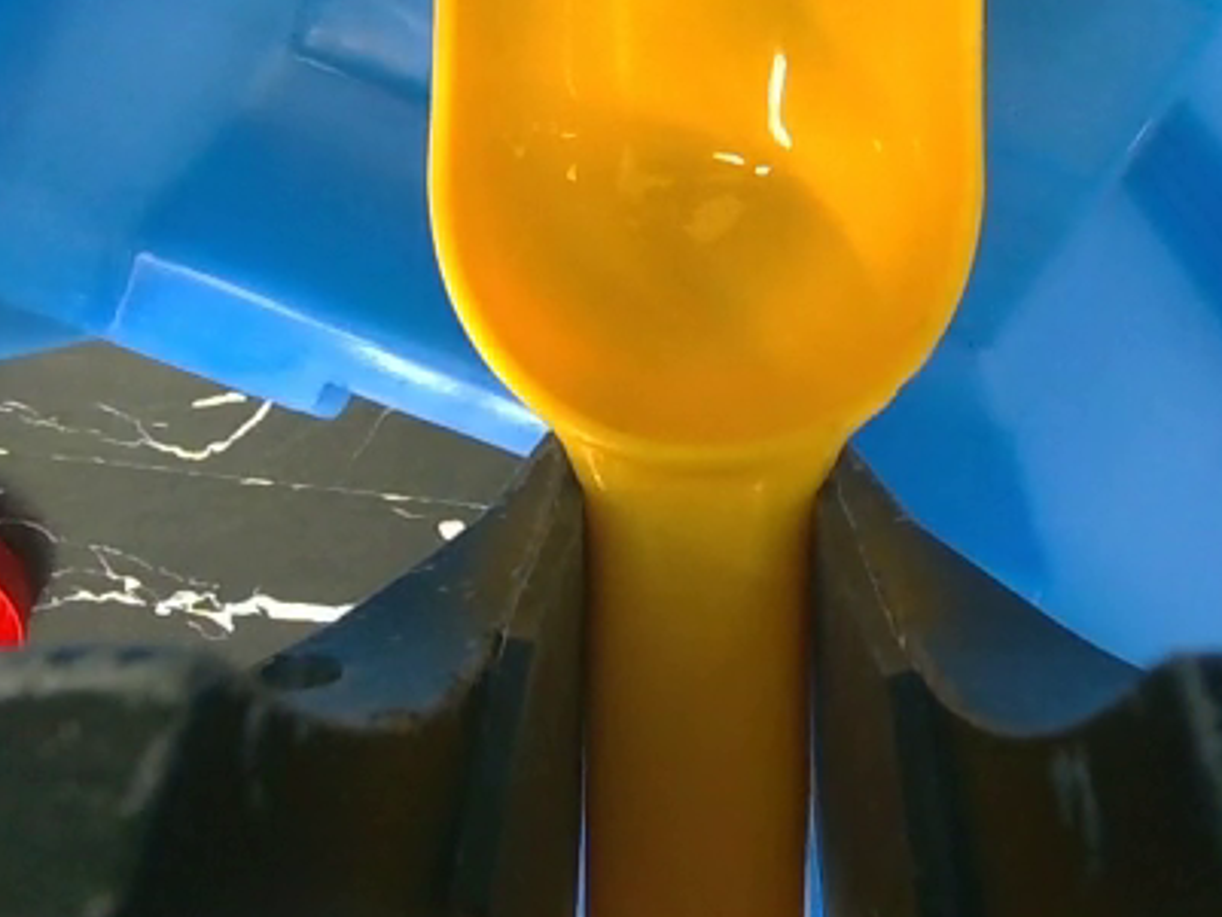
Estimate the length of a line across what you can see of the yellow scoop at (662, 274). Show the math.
Actual span ~ 5.2 cm
Edges: (446, 274), (964, 274)
Apparent span = 964 - 446 = 518 px
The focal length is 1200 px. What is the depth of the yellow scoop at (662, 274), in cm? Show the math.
Depth = focal length * actual span / apparent span = 1200 * 5.2 / 518 = 12.0 cm
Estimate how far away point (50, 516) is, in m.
0.27
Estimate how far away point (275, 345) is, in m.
0.14
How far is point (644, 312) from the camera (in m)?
0.12
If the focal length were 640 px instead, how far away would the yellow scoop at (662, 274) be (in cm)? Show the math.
Depth = focal length * actual span / apparent span = 640 * 5.2 / 518 = 6.4 cm
